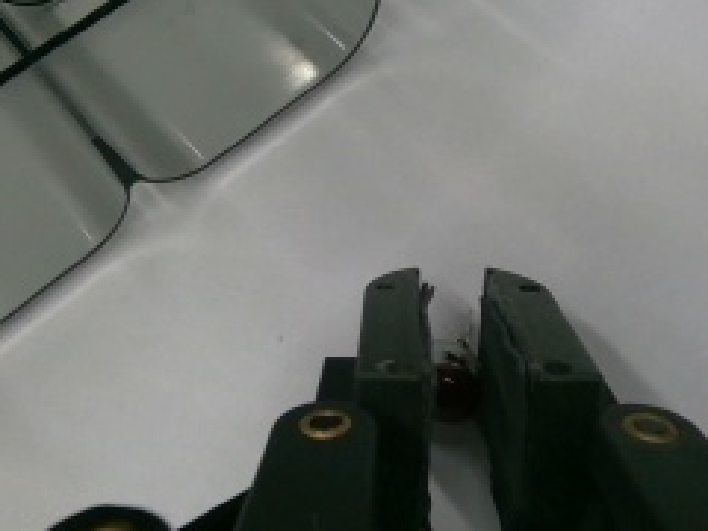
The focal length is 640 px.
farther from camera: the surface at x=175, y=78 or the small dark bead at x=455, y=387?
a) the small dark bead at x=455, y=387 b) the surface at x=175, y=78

b) the surface at x=175, y=78

